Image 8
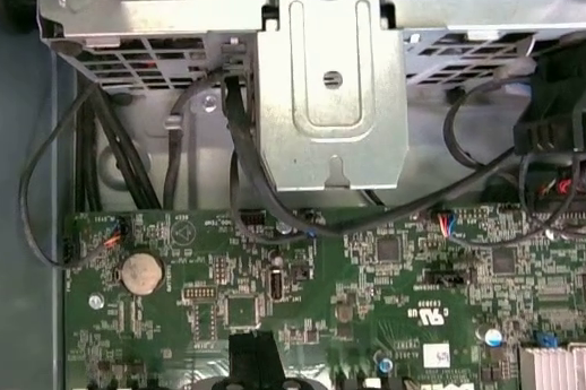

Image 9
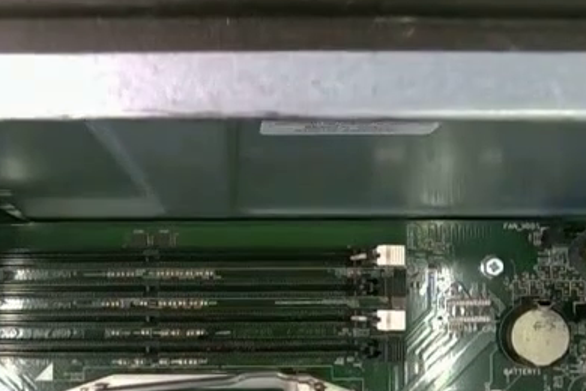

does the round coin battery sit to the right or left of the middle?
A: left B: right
B: right

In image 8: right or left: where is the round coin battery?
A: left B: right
A: left

